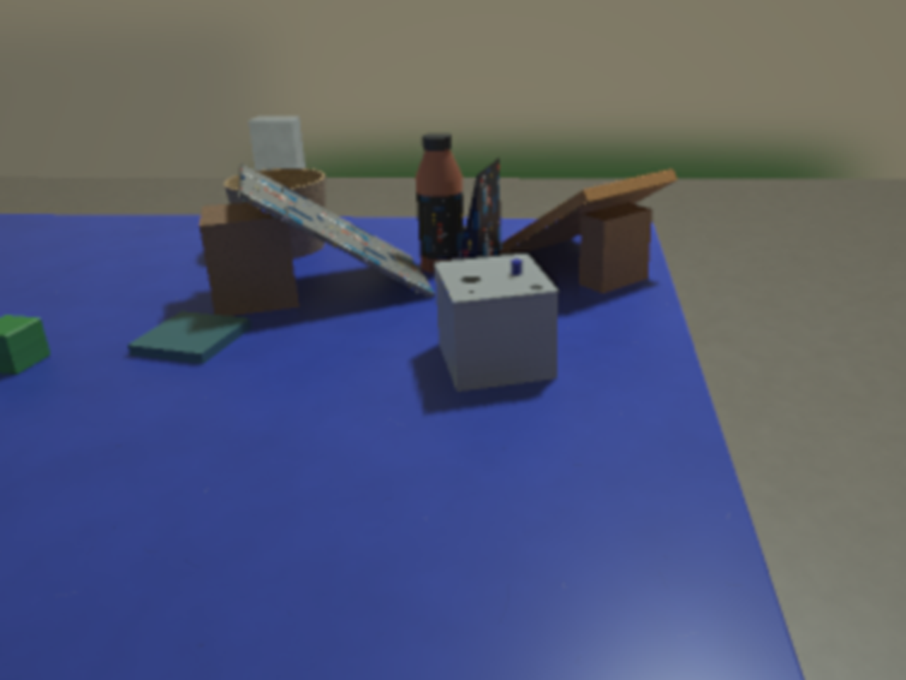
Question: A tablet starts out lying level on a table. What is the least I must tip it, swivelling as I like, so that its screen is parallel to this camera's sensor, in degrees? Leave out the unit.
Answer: 64

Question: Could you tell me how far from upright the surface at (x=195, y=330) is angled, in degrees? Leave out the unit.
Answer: 90

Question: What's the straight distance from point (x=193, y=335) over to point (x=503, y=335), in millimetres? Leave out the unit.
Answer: 275

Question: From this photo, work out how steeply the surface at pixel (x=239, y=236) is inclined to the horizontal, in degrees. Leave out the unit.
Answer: 90

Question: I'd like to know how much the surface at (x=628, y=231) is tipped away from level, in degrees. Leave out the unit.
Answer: 90

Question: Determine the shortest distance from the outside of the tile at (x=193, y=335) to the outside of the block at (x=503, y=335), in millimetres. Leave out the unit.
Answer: 173

